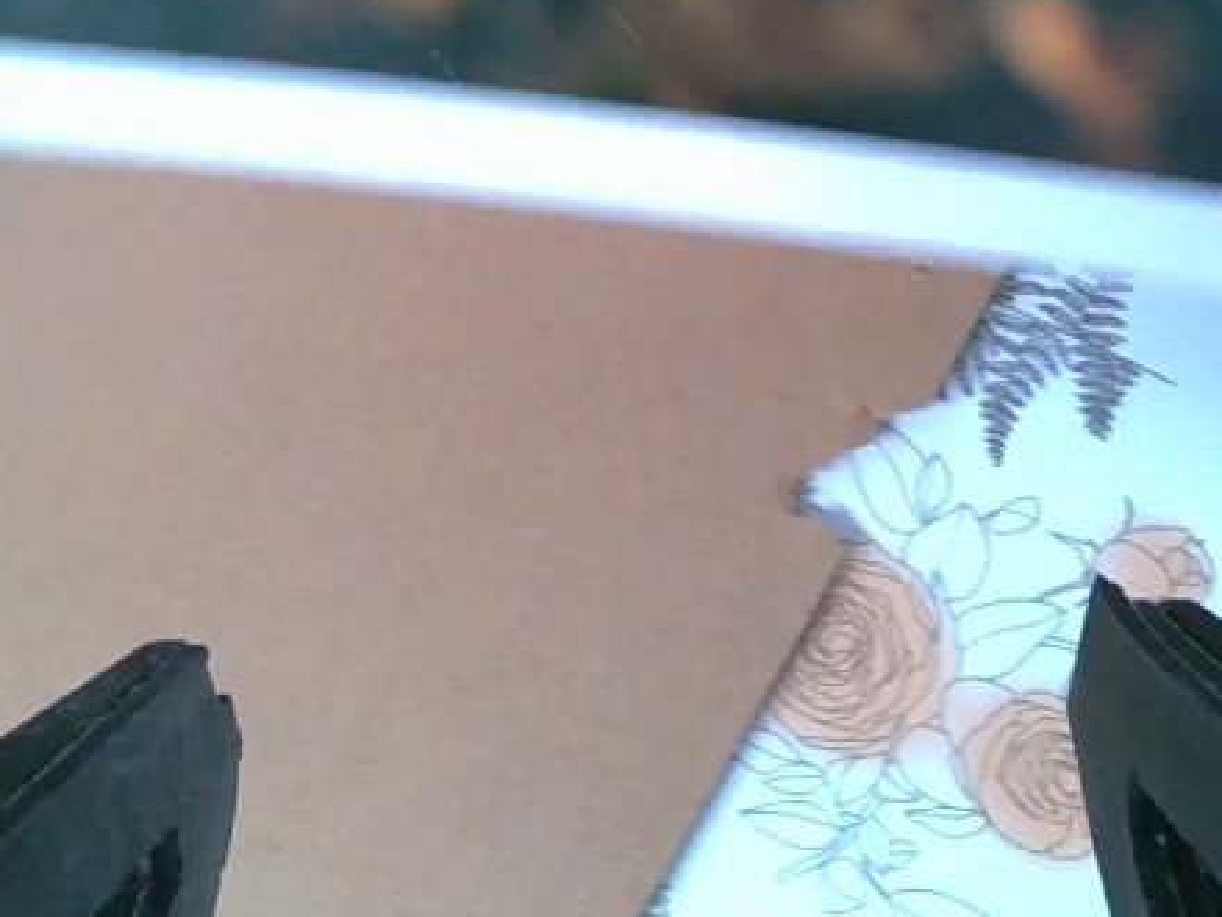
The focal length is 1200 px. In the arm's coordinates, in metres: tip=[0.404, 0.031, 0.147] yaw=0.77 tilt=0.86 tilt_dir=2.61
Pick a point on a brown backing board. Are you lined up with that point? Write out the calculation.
Brown backing board: pixel (390, 440)
Spot straight below the gripper: (891, 736)
Gap right in the picture ≈ -0.107 m
Gap up in the picture ≈ 0.063 m
Picture right, in the arm's axes = (cos(yaw), sin(yaw)) = (cos(0.77), sin(0.77)) = (0.718, 0.696)
Picture up, in the arm's axes = (-sin(yaw), cos(yaw)) = (-0.696, 0.718)
Move = gap right × picture right + gap up × picture up = -0.107 × (0.718, 0.696) + 0.063 × (-0.696, 0.718) = (-0.121, -0.029) m
New position = tip + move = (0.404, 0.031) + (-0.121, -0.029) = (0.283, 0.002) m
Length of the move = √((-0.121)² + (-0.029)²) = 0.124 m
Lined up (within 0.02 m)? 0.124 ≥ 0.02, so no
